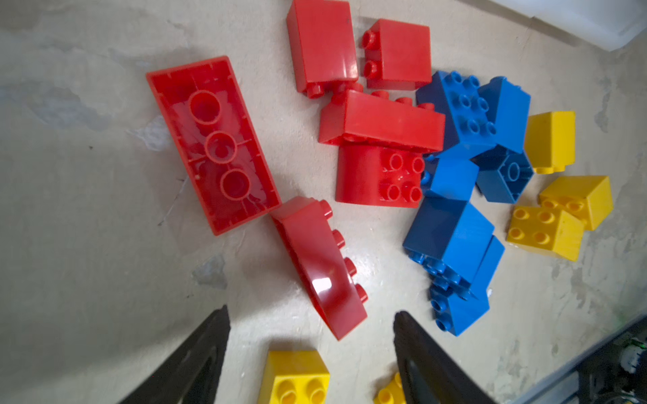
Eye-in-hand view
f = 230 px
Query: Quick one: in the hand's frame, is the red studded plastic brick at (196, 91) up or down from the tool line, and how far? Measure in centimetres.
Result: 8.2 cm up.
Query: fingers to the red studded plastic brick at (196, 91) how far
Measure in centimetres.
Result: Approximately 10.2 cm.
